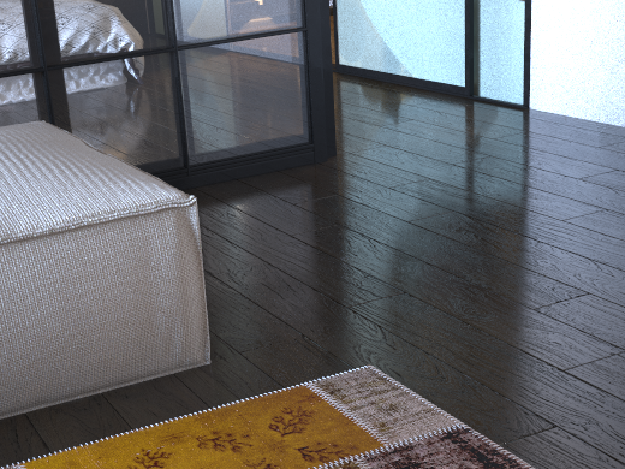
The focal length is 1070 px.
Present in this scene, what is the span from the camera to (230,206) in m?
3.18

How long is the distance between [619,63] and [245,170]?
4.33 ft

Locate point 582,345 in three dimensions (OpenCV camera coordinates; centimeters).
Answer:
(51, 21, 208)

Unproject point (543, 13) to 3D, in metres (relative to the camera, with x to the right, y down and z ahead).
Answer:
(0.83, -0.79, 4.04)

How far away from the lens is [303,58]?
11.5 ft

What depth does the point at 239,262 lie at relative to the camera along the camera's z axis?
8.78ft

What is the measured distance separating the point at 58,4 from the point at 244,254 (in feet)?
3.19

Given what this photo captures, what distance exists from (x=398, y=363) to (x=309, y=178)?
1.46 m

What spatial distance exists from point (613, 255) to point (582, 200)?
47 centimetres

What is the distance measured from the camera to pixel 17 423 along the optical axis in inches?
73.9

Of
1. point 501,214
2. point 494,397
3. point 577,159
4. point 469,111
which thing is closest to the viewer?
point 494,397

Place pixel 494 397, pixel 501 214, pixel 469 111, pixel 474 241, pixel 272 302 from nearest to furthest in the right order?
pixel 494 397, pixel 272 302, pixel 474 241, pixel 501 214, pixel 469 111

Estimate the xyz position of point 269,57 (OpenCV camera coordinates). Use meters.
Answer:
(-0.14, -0.56, 3.45)

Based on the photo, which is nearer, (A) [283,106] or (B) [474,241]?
(B) [474,241]

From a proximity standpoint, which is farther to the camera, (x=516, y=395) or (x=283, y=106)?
(x=283, y=106)

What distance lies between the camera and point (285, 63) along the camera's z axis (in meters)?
3.49

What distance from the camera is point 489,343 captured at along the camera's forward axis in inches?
83.2

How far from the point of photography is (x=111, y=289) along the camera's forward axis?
1.92 meters

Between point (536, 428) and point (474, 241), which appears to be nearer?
point (536, 428)

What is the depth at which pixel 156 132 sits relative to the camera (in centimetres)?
332

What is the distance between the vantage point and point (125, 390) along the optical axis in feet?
6.54

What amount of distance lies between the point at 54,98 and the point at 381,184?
1015 mm

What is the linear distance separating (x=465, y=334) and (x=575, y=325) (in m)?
0.22
